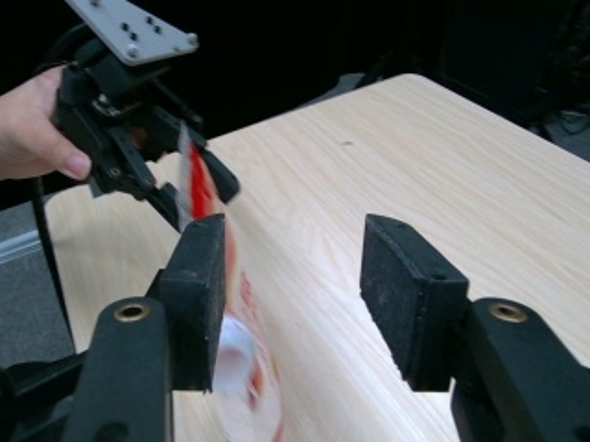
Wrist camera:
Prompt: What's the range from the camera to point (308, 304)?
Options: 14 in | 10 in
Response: 14 in

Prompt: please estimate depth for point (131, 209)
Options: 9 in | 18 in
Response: 18 in

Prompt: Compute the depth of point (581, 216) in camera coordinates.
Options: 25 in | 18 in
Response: 18 in

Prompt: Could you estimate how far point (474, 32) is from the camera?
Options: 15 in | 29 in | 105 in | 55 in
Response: 55 in

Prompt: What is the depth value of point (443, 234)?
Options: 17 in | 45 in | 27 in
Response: 17 in

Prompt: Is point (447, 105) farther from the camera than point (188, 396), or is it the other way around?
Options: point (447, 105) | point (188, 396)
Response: point (447, 105)

